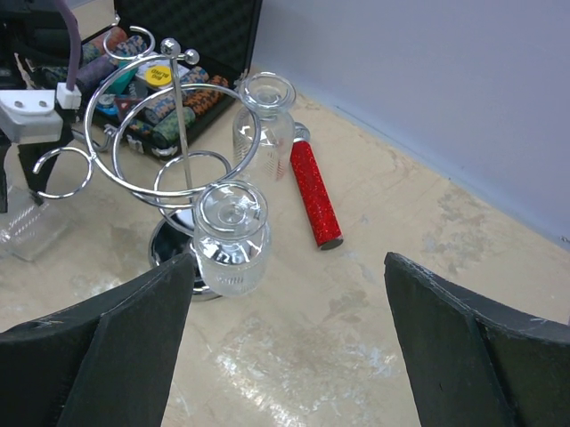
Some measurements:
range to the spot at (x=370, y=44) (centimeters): 59.8
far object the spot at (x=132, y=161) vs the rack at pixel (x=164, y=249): spot at (x=132, y=161)
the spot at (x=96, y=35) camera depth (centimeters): 65.2
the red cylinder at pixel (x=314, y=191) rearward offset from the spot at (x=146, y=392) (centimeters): 43.7
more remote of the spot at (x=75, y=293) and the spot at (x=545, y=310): spot at (x=545, y=310)
